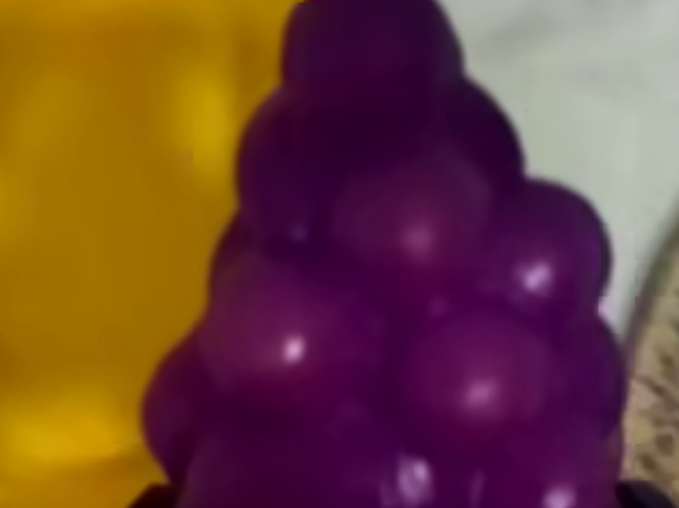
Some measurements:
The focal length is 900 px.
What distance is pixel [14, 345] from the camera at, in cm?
35.1 cm

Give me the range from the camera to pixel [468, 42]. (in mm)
362 mm

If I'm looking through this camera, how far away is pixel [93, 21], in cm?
35.4 cm

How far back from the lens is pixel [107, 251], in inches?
14.2 in

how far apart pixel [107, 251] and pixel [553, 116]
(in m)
0.193 m

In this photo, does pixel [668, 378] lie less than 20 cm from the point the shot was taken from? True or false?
False

